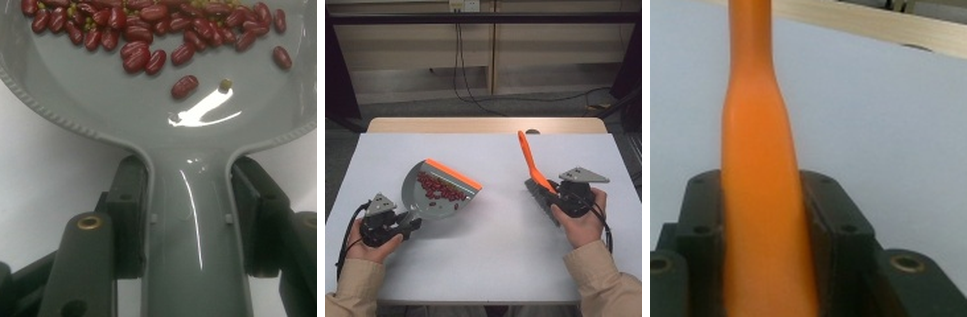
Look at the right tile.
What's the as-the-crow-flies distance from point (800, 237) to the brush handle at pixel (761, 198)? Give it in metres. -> 0.014 m.
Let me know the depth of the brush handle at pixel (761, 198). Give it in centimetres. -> 9.6 cm.
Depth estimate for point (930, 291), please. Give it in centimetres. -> 6.7 cm.
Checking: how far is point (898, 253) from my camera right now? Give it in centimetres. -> 7.7 cm.
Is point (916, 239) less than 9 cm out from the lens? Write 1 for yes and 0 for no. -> 0
